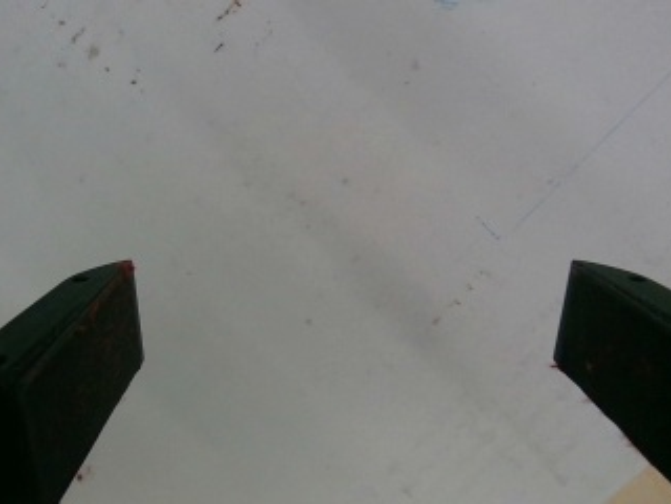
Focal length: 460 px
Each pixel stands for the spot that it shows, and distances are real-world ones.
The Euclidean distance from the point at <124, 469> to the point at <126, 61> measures 214 mm.
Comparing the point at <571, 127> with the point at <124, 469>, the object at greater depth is the point at <124, 469>.
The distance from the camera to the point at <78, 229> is 224 mm.
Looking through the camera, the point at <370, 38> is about 206 mm away.
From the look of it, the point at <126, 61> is 213 mm from the camera.
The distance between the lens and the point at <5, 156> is 220 mm.
